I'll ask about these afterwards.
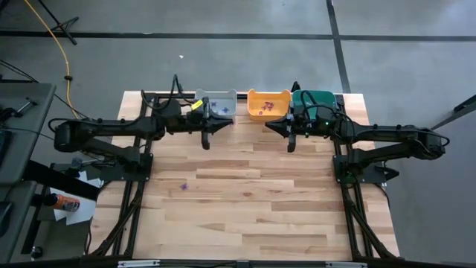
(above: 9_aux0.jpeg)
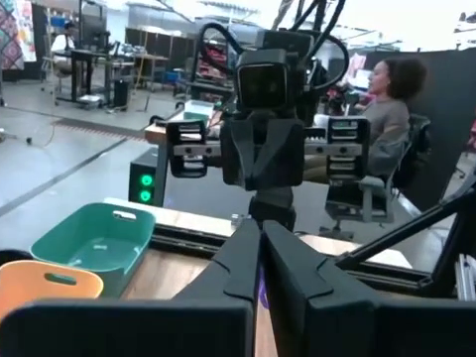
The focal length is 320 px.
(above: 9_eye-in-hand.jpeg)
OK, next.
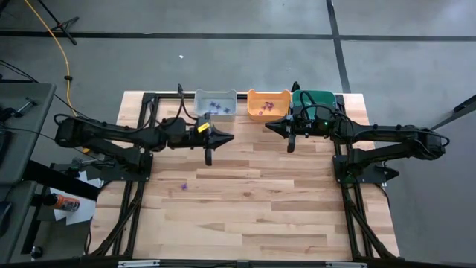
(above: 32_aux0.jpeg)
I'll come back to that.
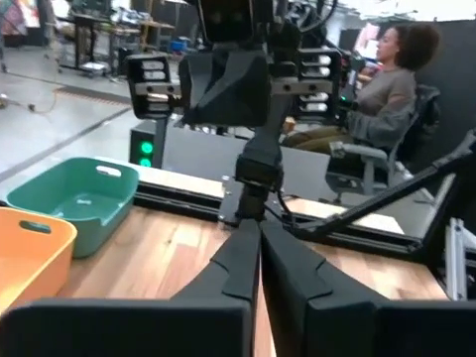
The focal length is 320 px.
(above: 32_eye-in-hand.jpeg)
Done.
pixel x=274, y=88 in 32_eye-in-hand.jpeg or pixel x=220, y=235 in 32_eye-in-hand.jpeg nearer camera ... pixel x=274, y=88 in 32_eye-in-hand.jpeg
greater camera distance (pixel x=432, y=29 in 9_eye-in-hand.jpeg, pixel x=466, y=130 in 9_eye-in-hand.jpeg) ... pixel x=432, y=29 in 9_eye-in-hand.jpeg
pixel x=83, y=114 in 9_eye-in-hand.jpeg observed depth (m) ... 5.03
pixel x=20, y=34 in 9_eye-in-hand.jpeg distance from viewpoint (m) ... 4.69
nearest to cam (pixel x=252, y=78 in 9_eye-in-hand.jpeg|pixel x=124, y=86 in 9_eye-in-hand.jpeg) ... pixel x=252, y=78 in 9_eye-in-hand.jpeg
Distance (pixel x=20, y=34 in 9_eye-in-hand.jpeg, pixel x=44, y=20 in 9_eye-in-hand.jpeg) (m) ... 0.41
